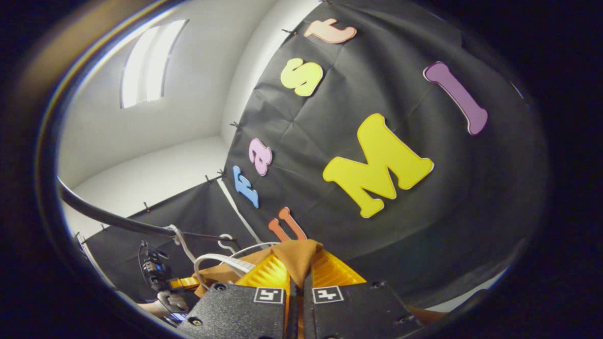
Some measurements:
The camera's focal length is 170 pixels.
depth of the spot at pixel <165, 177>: 170.5 centimeters
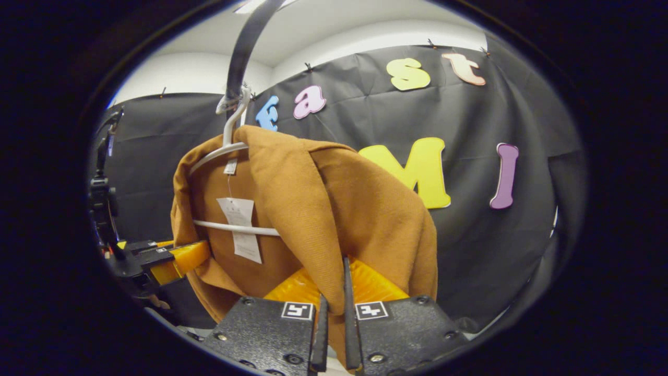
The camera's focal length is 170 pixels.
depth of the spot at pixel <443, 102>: 48.6 centimeters
